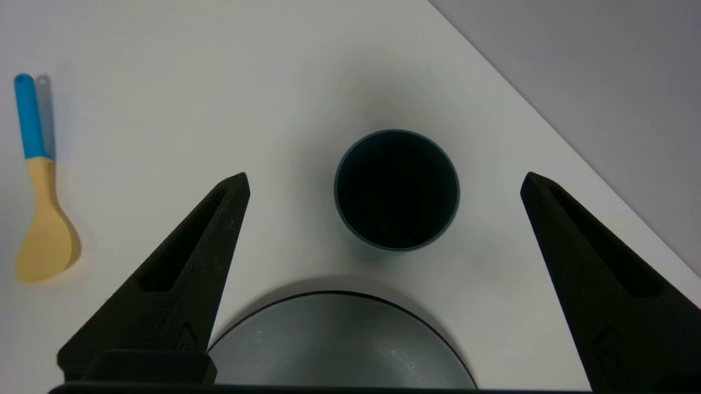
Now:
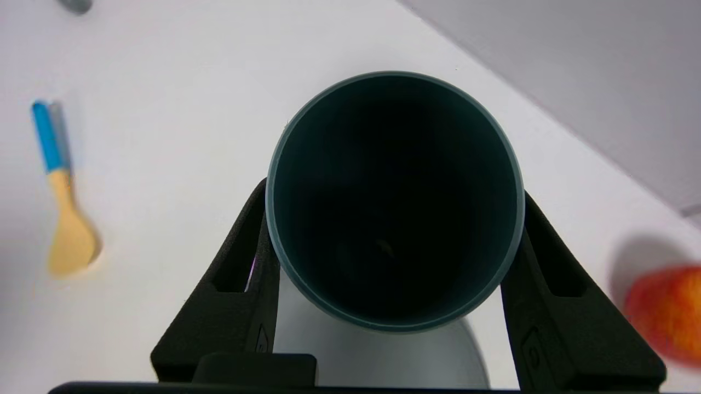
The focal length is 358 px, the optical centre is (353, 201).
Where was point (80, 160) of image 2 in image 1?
[65, 147]
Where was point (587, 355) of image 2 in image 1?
on the gripper
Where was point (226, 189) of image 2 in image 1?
hidden
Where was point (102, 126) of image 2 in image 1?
[94, 111]
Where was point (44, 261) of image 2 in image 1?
[12, 261]
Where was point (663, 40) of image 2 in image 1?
out of view
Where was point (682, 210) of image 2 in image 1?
out of view
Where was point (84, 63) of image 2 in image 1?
[80, 34]
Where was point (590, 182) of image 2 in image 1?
hidden
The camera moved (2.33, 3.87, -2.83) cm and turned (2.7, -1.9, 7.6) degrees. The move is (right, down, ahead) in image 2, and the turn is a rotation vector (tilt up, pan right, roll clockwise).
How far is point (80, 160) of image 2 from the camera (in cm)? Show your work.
Match in image 1: (65, 147)
Lens distortion: small
Without the rotation = (65, 147) rotated by (-2.7, 1.9, -7.6) degrees = (82, 202)
Parallax in y = 202 − 160 = 42 px
Pixels from centre = 202 − 201 = 1 px
Depth = (focal length × move down − pixels from centre × move ahead) ÷ parallax = (358 × 3.87 − 1 × (-2.83)) ÷ 42 = (1385.46 − (-2.83)) ÷ 42 = 1388.29 ÷ 42 = 33.1 cm
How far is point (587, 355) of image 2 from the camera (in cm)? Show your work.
Match in image 1: it moves with the camera, so can't triangulate
Estimated depth ≈ 7.3 cm
